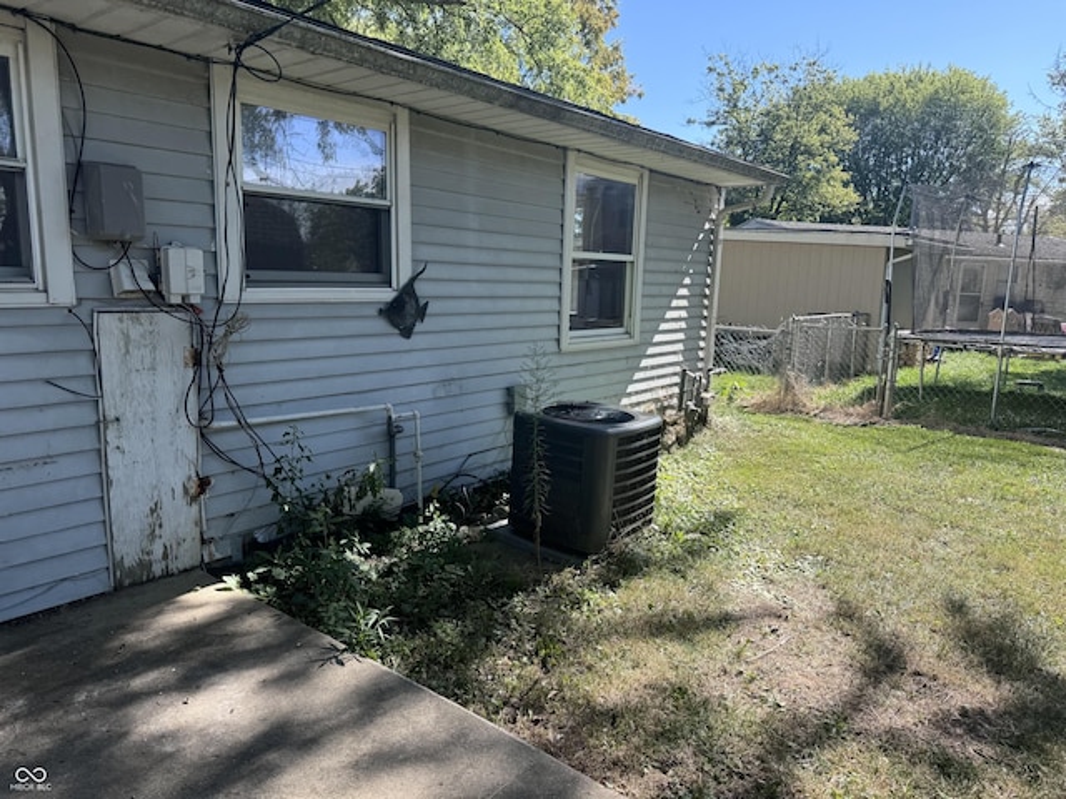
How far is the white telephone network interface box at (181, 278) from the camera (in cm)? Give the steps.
Endpoints: (181, 245), (181, 303)
Actual size: about 27.2 cm
Size in the image = 303 - 245 = 58 px
Focal length: about 700 px
Depth = focal length * actual size / size in the image = 700 * 27.2 / 58 = 328.3 cm
